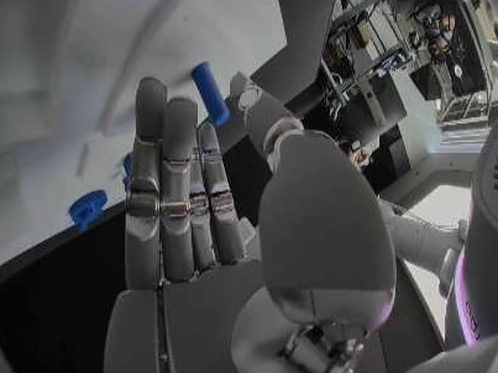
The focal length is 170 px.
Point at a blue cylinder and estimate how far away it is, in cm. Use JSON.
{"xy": [218, 111], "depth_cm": 12.6}
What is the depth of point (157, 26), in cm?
7.6
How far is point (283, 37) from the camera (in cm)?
18.2
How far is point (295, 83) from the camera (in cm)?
43.9
